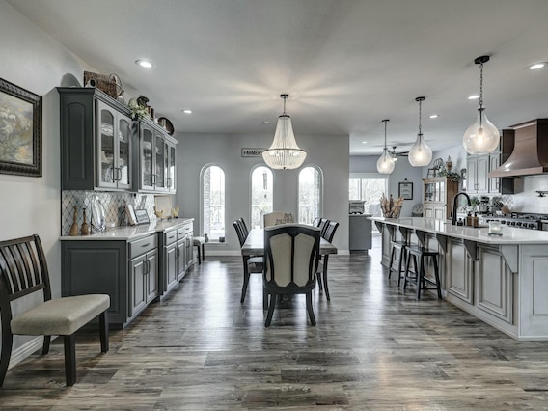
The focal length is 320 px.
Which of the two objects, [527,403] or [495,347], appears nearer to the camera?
[527,403]

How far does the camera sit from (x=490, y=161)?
710cm

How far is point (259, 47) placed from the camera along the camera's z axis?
9.84 feet

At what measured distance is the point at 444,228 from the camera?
12.8ft

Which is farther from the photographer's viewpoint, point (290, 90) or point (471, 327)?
point (290, 90)

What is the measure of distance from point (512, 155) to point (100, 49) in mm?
7317

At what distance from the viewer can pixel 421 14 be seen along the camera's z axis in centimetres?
242

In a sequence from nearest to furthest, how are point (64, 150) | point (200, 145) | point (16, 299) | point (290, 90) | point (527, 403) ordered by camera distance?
point (527, 403) < point (16, 299) < point (64, 150) < point (290, 90) < point (200, 145)

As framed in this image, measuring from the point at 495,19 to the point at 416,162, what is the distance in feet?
7.83

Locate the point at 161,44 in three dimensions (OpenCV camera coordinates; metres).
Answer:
(-1.04, -1.48, 2.96)

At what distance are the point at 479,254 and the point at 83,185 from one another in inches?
156

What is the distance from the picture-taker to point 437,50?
118 inches

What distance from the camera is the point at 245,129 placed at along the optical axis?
258 inches

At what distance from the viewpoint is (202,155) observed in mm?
6943

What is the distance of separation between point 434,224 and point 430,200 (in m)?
5.50

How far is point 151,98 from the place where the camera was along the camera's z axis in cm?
459

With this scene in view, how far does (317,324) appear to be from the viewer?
318 centimetres

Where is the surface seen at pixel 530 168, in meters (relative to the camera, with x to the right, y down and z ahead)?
(4.69, -0.68, 5.77)

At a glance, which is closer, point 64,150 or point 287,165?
point 64,150

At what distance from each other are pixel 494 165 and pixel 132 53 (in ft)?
24.2

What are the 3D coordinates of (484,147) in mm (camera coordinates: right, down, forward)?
(2262, -626, 3389)

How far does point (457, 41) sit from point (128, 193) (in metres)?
4.23

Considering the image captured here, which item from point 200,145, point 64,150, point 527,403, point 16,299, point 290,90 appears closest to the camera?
point 527,403
